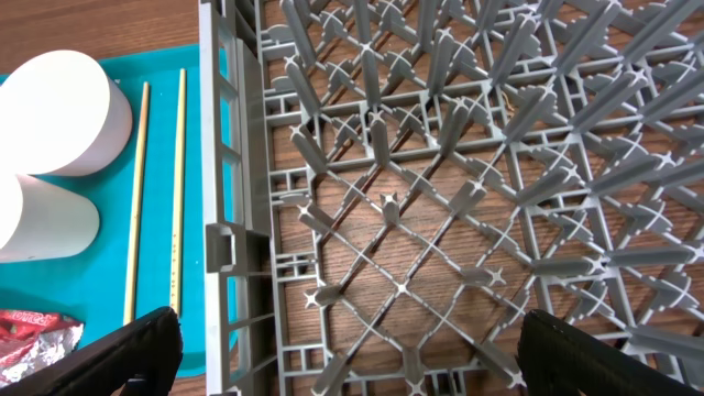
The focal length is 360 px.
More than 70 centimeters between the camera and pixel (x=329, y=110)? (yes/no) No
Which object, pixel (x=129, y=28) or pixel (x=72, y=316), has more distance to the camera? pixel (x=129, y=28)
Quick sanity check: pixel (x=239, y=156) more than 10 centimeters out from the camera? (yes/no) Yes
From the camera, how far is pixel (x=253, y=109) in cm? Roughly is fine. 30
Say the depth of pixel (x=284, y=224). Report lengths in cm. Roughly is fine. 31
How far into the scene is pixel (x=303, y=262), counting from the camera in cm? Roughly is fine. 29
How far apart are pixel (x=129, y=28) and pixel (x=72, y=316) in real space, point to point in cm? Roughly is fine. 30
